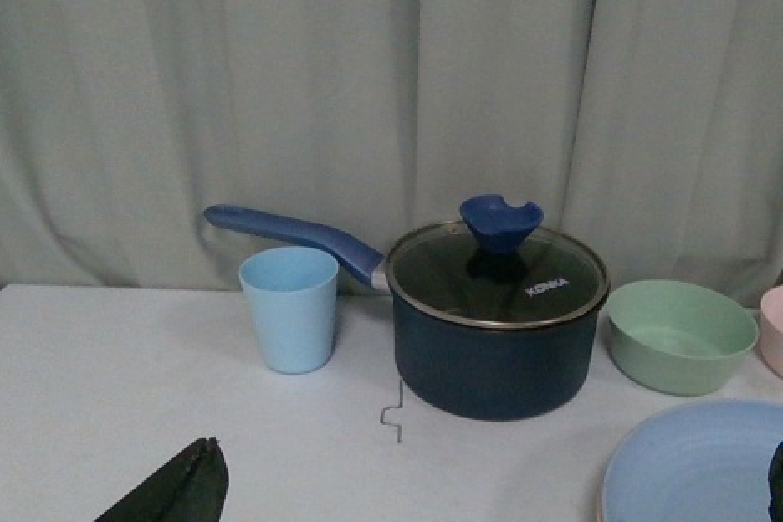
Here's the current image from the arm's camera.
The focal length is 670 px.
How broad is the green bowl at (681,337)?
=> ~11.5 centimetres
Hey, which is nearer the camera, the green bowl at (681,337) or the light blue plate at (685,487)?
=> the light blue plate
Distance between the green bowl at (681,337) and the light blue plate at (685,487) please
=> ~20.1 centimetres
